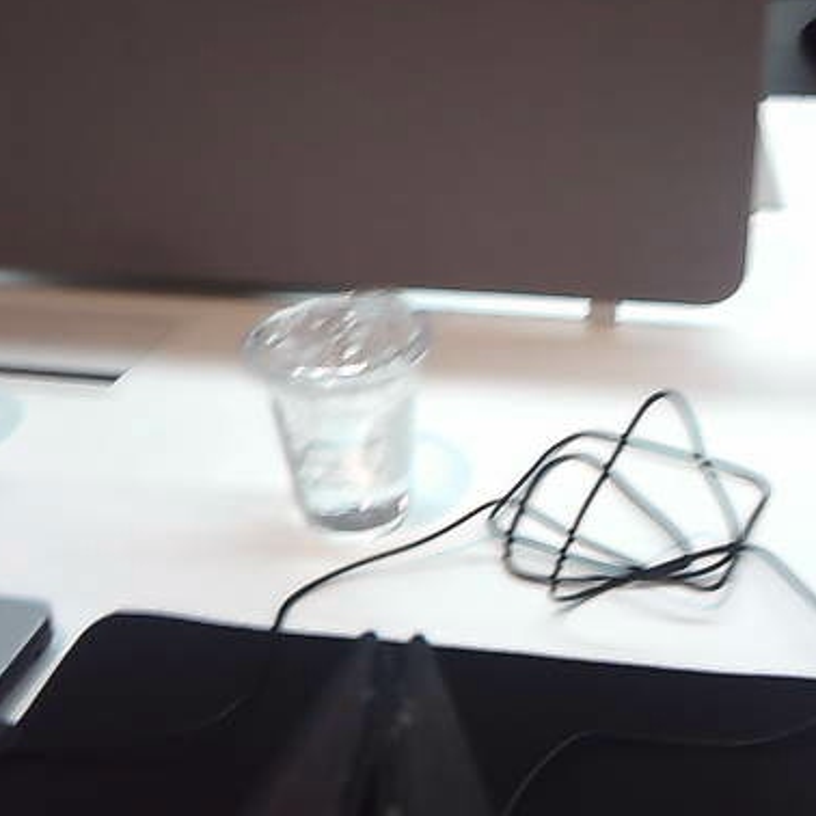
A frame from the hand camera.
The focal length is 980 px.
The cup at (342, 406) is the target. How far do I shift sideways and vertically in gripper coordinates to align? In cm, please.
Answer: It's 6.7 centimetres left and 20.5 centimetres down in the gripper's frame.
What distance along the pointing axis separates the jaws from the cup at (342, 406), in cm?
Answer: It's 30.3 centimetres.
